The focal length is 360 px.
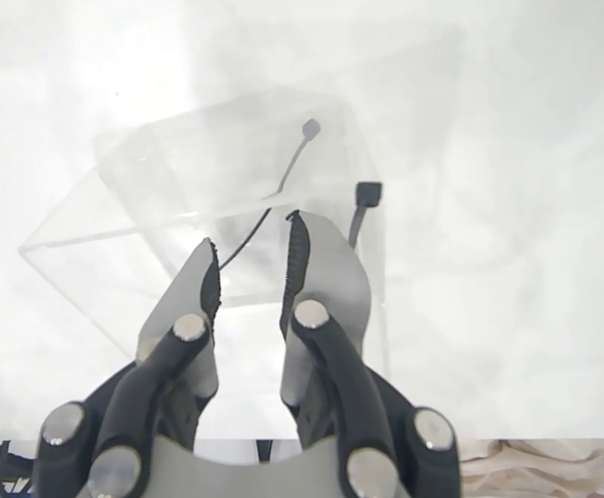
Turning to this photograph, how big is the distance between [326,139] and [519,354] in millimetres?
168

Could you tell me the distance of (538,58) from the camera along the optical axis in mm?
94

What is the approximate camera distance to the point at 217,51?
86 mm

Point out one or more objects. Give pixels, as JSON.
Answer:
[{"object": "small clear stand", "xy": [147, 168]}]

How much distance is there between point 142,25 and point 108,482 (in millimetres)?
102

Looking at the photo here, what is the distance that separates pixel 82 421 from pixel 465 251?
13.8cm

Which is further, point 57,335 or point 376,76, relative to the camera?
point 57,335

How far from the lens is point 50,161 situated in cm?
10.5

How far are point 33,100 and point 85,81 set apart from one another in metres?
0.020

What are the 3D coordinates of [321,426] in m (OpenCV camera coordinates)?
(0.004, 0.036, 0.069)

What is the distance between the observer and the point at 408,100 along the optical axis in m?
0.099

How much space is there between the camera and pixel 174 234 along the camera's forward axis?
0.131m

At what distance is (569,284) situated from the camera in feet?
0.518

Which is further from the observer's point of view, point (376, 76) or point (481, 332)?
point (481, 332)

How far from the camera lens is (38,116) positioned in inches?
3.68

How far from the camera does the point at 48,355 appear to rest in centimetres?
20.2

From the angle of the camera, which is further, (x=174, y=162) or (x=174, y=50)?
(x=174, y=162)

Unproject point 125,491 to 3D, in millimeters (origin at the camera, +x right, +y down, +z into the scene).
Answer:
(-31, 42, 54)
